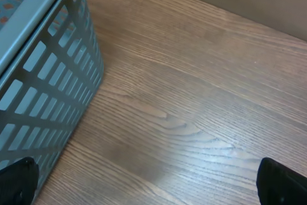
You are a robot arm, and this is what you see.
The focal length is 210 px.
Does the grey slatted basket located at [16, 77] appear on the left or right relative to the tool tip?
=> Left
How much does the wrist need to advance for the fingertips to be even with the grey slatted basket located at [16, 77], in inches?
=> 2.7 inches
